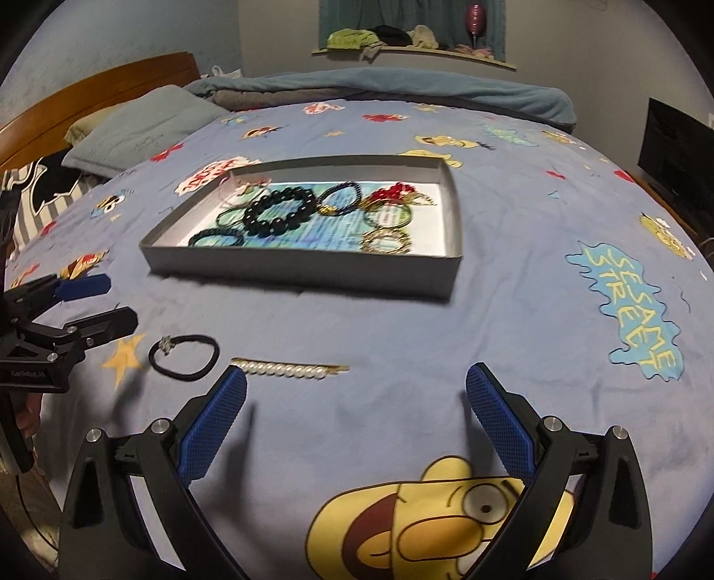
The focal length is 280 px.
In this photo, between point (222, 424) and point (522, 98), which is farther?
point (522, 98)

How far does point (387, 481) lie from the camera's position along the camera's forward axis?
0.100 meters

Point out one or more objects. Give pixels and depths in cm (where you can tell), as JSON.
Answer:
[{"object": "black hair tie", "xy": [184, 357]}, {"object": "pearl clip", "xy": [285, 369], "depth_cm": 14.3}]

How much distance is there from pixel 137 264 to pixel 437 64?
231.0cm

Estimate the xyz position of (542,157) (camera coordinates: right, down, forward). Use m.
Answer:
(0.390, -0.279, 0.416)

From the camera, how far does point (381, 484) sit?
0.100 m

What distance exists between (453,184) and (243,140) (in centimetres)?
59.8

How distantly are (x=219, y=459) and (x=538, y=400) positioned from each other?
167mm

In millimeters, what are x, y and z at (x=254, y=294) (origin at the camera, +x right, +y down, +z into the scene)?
(-73, 2, 192)

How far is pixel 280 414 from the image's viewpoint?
125 mm

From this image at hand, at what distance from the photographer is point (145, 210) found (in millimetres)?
350

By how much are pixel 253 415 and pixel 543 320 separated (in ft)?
0.611

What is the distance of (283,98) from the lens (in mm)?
933

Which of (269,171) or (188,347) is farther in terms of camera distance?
(269,171)

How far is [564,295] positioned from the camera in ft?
0.540

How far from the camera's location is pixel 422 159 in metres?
0.284

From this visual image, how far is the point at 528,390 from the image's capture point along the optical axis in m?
0.118

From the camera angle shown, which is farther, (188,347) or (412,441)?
(188,347)
